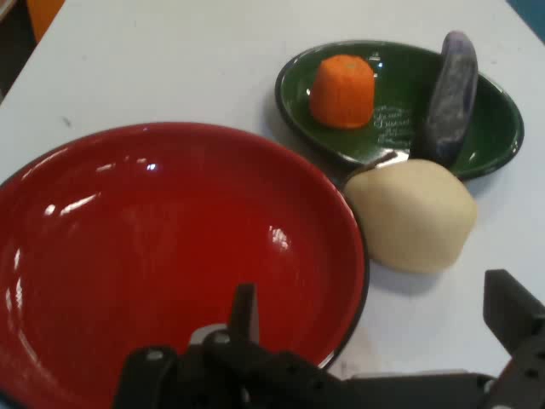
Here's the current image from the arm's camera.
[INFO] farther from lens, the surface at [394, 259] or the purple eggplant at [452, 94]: the purple eggplant at [452, 94]
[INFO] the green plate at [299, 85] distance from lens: 51 cm
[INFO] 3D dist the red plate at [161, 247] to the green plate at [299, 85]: 23 cm
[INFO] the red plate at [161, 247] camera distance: 35 cm
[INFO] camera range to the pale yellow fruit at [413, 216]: 32 cm
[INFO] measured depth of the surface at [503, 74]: 59 cm
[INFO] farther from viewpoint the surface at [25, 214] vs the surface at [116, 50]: the surface at [116, 50]
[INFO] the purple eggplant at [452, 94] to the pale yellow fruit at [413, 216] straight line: 19 cm
